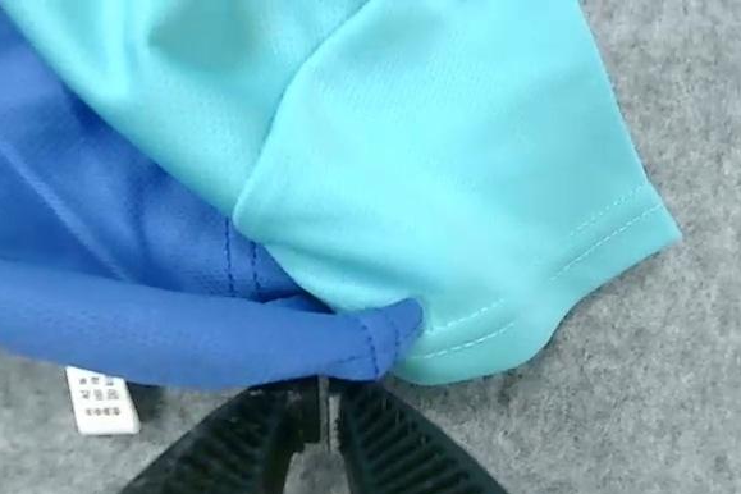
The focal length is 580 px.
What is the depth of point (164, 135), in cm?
10.1
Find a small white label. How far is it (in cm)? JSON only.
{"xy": [101, 399], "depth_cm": 12.6}
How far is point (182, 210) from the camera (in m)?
0.124
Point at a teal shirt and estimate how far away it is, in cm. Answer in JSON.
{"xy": [431, 152], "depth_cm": 13.0}
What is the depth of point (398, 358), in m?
0.115
